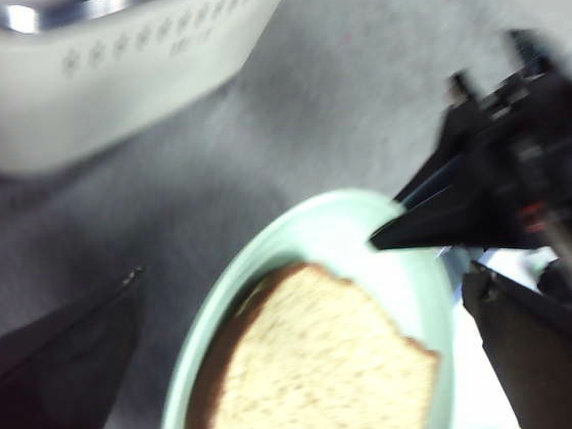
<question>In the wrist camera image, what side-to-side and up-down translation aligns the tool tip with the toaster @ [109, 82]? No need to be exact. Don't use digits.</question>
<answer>Left: one hundred sixteen millimetres / up: thirty-three millimetres.</answer>
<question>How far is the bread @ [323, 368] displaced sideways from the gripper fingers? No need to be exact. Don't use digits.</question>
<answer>Right: five millimetres.</answer>
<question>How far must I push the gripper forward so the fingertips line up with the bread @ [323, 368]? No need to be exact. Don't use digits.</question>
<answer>Thirty-seven millimetres.</answer>
